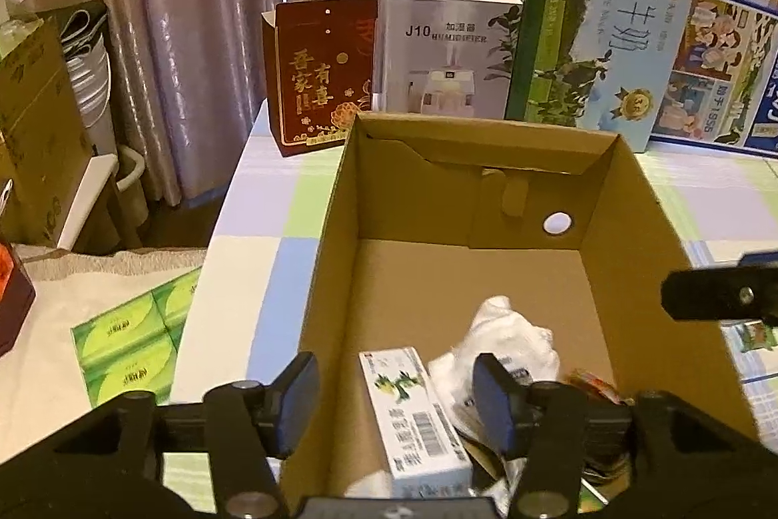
**How wide is the red gift box at (325, 76) where the fingers would close on it? Round it. Don't use digits.**
Eleven centimetres

**checking depth order, the white crumpled cloth or the red gift box at (325, 76) nearer the camera?**
The white crumpled cloth

**Camera-to-white humidifier box at (448, 48) range? Round it. Don't use digits.**
Forty-seven centimetres

